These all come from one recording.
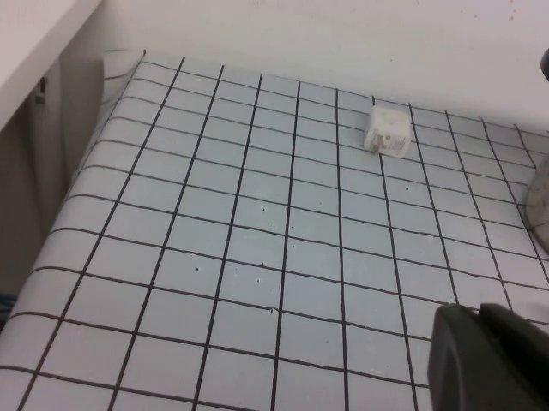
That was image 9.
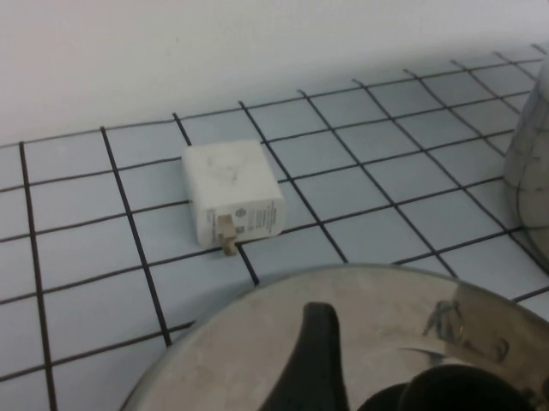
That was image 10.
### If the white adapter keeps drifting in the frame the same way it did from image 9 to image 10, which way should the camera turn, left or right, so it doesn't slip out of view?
Left

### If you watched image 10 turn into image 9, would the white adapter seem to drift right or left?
Right

